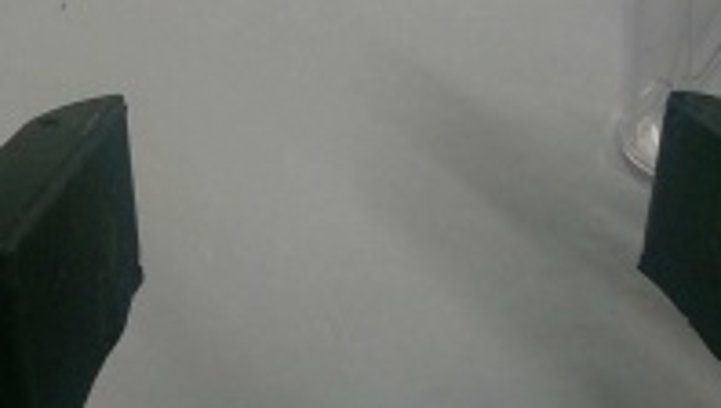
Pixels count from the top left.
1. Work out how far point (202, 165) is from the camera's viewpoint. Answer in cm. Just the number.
16.5
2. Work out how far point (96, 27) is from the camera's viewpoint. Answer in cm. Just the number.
18.7
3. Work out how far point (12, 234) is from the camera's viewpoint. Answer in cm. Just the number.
7.1
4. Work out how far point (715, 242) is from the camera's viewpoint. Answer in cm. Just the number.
9.2
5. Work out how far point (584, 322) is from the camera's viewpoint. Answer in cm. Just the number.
13.3
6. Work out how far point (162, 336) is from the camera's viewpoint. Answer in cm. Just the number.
15.5
